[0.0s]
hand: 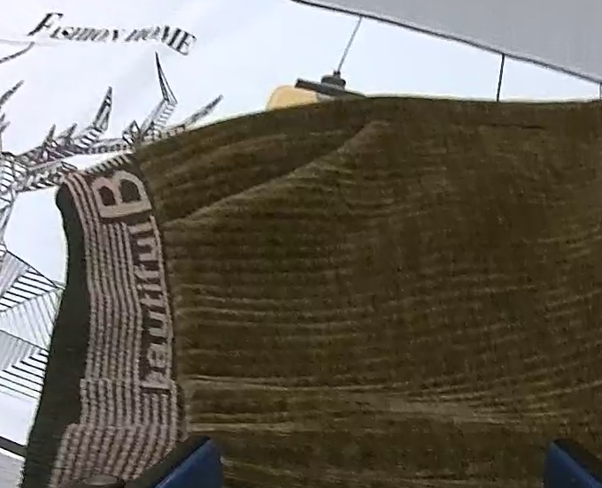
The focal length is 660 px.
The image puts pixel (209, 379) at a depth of twenty-five centimetres.
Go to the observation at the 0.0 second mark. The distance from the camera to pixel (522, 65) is thirty-nine centimetres.
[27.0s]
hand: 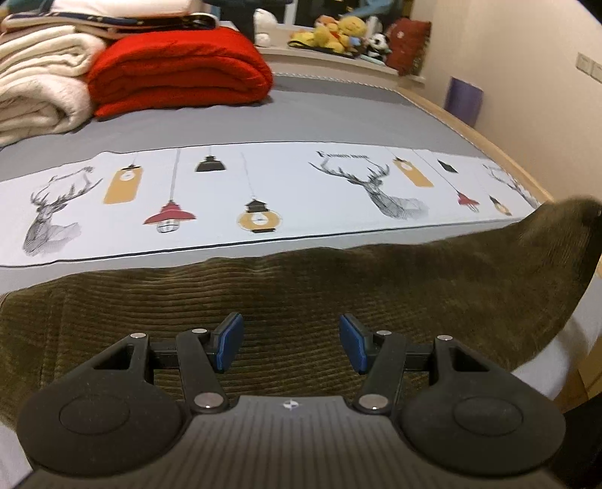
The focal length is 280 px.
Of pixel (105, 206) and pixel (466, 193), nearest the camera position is pixel (105, 206).
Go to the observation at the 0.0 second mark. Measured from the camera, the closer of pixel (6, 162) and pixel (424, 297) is pixel (424, 297).
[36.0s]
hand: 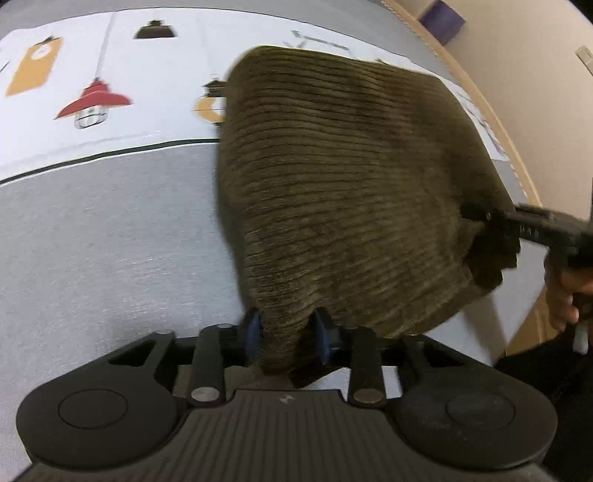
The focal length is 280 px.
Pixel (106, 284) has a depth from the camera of sixteen centimetres.
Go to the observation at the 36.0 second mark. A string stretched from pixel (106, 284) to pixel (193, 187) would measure ten centimetres.
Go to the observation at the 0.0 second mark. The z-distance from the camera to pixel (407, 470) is twenty-two centimetres.
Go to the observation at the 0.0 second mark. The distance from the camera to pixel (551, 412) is twenty-four centimetres.
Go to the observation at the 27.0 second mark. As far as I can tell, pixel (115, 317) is twenty-two centimetres from the camera.
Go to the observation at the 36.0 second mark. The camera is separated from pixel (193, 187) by twenty-one centimetres.
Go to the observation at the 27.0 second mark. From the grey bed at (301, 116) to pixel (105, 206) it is fifty-seven centimetres.
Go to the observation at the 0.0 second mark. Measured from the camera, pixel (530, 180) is thirty-two centimetres away.
